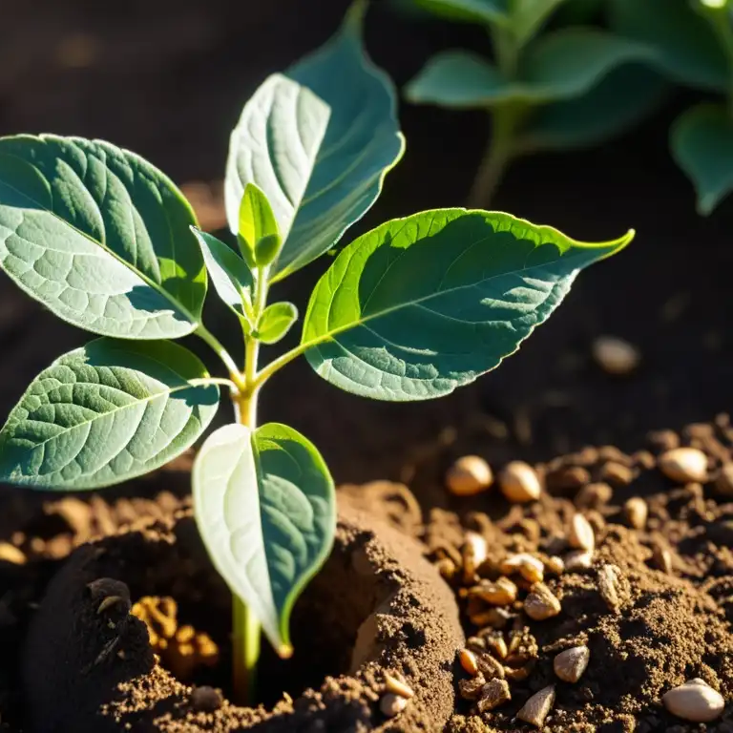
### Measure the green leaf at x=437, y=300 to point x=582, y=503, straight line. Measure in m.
0.087 metres

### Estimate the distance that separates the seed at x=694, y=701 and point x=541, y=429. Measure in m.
0.091 metres

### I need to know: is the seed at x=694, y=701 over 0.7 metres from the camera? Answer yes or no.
no

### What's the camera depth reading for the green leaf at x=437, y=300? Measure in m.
0.272 metres

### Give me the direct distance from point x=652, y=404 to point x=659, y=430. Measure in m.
0.009 metres

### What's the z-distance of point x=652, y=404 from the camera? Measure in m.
0.364 metres

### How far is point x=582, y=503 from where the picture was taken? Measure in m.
0.338 metres

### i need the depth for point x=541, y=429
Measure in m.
0.361 metres

